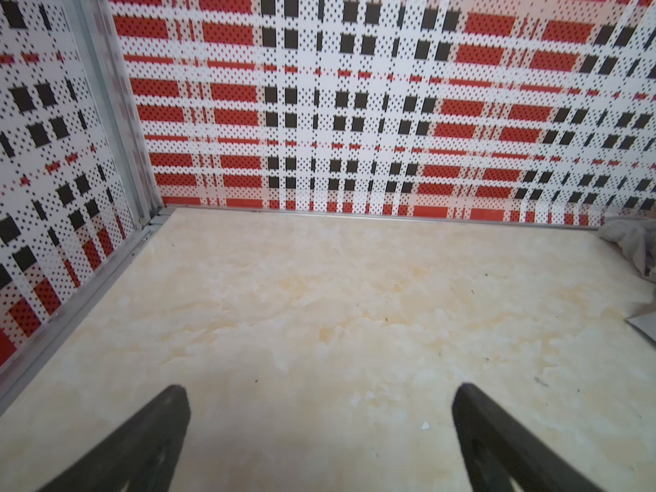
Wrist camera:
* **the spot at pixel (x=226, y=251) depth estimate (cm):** 37.8
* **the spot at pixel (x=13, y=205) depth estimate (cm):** 27.5
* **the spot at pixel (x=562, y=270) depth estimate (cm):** 41.0
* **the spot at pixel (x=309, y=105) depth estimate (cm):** 43.6
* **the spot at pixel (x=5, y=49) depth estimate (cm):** 25.9
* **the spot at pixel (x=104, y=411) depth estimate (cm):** 20.9
